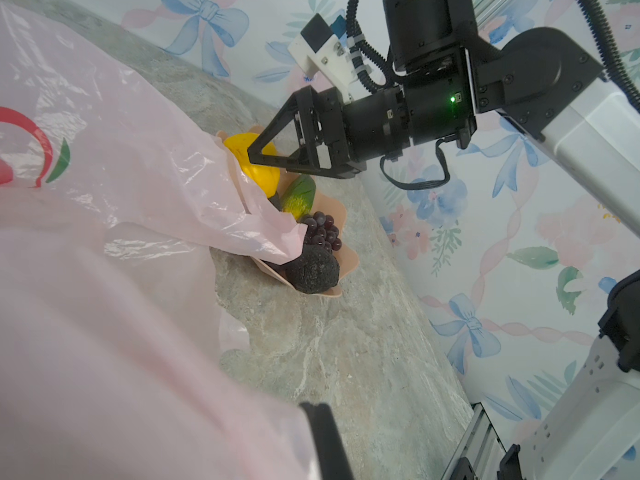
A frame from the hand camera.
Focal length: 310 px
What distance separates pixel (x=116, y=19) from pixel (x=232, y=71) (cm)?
Around 19.9 cm.
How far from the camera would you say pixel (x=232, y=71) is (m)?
Pixel (x=232, y=71) sits about 0.606 m away.
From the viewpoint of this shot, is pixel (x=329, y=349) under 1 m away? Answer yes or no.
Yes
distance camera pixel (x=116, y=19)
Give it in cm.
Estimated at 45.4 cm.
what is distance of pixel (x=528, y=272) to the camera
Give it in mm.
Its depth is about 676 mm.
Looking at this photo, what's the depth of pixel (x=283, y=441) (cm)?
Its depth is about 7.6 cm.
